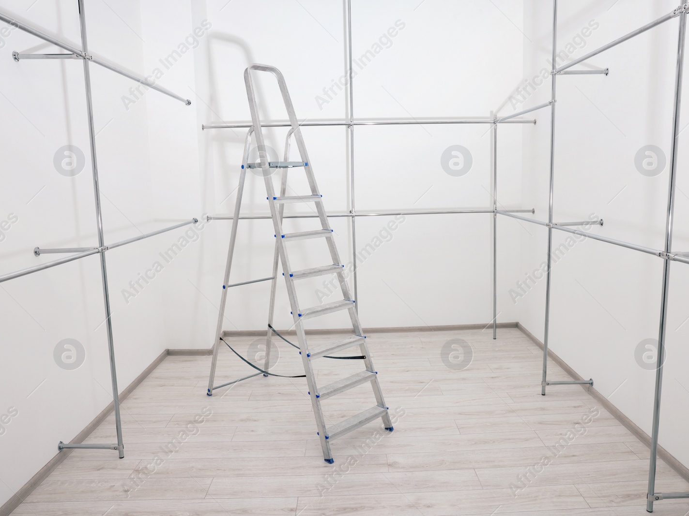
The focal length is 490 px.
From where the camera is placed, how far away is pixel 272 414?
274cm

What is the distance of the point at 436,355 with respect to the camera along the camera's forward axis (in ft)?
11.6

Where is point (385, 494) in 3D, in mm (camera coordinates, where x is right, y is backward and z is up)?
(167, -1993, -965)

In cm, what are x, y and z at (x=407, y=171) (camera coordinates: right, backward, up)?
(51, -390, 69)

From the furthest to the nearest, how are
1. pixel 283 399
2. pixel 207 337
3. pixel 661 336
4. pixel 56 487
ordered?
pixel 207 337 → pixel 283 399 → pixel 56 487 → pixel 661 336

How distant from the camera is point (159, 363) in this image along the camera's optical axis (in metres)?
3.54

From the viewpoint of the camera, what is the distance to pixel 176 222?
3501mm

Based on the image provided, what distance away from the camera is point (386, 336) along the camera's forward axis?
13.1 feet

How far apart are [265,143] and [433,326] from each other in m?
2.03

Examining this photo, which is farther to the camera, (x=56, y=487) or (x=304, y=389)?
(x=304, y=389)

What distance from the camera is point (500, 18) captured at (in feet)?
12.3

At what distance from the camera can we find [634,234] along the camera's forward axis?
2.30 meters

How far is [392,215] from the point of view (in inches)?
154

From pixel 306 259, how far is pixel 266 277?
371 millimetres

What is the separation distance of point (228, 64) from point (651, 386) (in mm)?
3451

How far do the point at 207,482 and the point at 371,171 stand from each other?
2.55 meters

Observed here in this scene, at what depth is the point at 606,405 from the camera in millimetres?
2615

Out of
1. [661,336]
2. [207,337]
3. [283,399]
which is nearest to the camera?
[661,336]

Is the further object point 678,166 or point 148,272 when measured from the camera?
point 148,272

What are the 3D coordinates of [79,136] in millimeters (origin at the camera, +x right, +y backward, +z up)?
(-1321, -2490, 607)

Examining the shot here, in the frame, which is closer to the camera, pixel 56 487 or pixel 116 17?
pixel 56 487

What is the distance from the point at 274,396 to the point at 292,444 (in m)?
0.58

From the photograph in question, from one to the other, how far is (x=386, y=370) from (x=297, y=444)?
3.40ft
